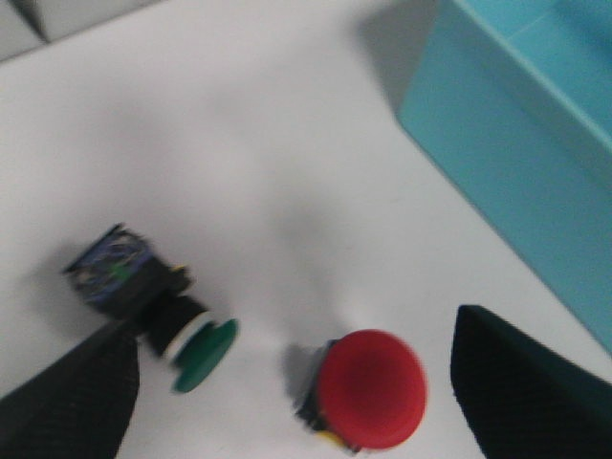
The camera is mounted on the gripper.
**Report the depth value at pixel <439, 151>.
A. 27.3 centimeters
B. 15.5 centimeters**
A

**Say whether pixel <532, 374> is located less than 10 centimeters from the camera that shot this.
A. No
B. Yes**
B

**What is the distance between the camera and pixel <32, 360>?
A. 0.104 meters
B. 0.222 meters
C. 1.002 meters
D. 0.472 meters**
B

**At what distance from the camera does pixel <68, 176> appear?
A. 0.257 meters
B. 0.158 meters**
A

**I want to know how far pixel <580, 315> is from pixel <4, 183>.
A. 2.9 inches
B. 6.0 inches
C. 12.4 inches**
C

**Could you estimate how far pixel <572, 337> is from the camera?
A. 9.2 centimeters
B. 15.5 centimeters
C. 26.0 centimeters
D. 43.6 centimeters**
C

